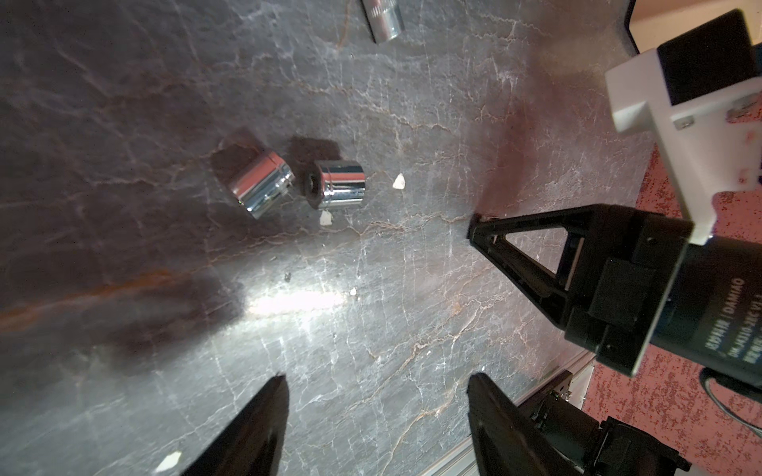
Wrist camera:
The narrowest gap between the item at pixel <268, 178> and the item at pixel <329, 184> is 1.0 cm.
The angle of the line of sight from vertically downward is 40°.
